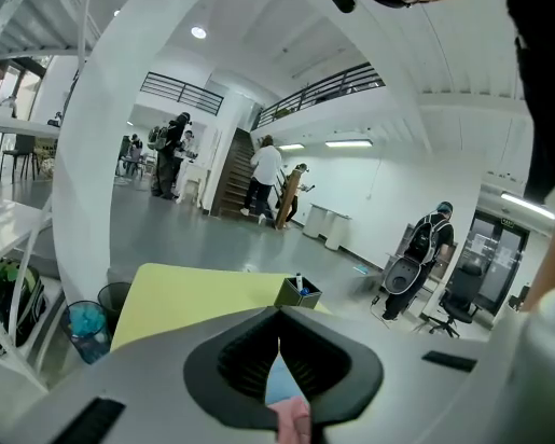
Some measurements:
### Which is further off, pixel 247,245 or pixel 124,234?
pixel 247,245

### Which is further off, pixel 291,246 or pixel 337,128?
pixel 337,128

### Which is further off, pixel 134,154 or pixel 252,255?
pixel 134,154

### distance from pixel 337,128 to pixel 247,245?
around 2.93 metres

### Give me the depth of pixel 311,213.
around 3.51 metres

